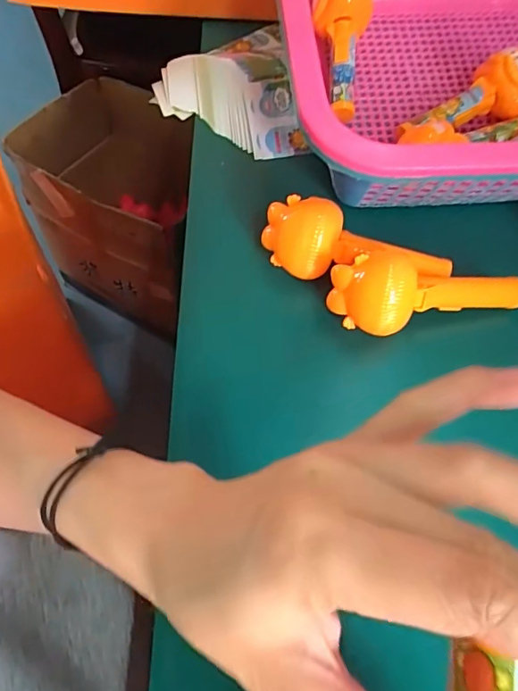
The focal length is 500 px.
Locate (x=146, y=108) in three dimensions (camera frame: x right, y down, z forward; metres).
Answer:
(-0.232, -0.491, 1.031)

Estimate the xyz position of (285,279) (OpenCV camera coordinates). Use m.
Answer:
(0.018, -0.044, 0.332)

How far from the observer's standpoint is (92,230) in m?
0.940

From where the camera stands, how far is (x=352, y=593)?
12.1 centimetres

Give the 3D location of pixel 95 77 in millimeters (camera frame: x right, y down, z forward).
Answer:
(-339, -554, 1028)

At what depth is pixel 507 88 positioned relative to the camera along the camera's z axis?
349 millimetres

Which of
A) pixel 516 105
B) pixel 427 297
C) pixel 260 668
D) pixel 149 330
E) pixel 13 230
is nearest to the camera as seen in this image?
pixel 260 668

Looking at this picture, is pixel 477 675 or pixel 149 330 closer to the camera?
pixel 477 675

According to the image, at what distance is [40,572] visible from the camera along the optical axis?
1.010 feet

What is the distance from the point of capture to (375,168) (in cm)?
25.8

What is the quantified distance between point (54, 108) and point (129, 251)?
0.339 meters

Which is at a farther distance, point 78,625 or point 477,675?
point 78,625

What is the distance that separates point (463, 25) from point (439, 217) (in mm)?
201

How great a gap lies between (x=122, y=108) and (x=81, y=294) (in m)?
0.427

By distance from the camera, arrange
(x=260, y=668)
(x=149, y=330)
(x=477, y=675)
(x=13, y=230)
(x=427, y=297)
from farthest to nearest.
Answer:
(x=149, y=330), (x=13, y=230), (x=427, y=297), (x=260, y=668), (x=477, y=675)

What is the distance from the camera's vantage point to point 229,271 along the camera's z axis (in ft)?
1.111

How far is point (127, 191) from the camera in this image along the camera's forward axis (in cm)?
120.8

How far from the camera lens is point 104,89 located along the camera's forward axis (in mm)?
1030

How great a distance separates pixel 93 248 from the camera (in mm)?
995

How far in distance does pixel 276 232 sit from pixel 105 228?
2.203 feet

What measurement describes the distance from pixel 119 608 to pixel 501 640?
10.71 inches

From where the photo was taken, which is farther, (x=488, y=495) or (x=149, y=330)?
(x=149, y=330)

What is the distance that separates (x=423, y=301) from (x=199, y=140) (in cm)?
23.4
